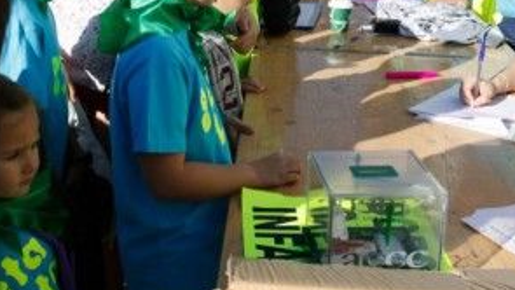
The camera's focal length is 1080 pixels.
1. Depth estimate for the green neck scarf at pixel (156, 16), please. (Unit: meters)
2.05
